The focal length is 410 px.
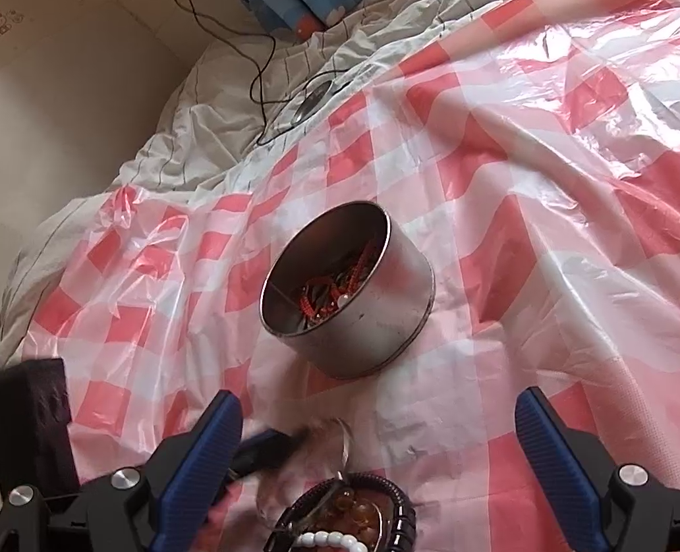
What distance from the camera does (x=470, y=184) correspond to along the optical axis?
0.253 metres

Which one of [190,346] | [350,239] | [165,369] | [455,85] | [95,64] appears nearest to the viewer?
[350,239]

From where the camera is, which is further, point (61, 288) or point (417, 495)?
point (61, 288)

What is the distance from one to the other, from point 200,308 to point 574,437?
38.3 centimetres

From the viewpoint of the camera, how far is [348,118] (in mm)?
451

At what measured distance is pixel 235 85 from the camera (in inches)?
32.05

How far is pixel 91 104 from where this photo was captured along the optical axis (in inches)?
34.15

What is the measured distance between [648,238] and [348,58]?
671 millimetres

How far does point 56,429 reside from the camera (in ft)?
0.495

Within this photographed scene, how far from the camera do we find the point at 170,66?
109.4cm

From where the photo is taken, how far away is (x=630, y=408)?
91mm

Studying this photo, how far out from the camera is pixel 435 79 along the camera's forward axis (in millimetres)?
349

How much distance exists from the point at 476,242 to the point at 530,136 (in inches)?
2.85

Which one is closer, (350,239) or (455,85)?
(350,239)

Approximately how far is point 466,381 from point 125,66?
1.254 meters

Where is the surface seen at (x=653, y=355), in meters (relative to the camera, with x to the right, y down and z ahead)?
(0.106, 0.026, 0.105)

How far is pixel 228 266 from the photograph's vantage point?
16.87 inches

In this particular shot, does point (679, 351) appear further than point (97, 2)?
No

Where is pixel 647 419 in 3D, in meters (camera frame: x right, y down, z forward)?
(0.086, 0.040, 0.085)

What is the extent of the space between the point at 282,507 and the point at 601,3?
0.481m

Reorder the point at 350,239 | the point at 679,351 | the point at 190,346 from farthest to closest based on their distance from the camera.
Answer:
the point at 190,346
the point at 350,239
the point at 679,351

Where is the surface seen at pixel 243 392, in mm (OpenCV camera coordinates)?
(-76, 90, 301)

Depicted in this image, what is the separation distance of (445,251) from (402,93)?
0.222 meters
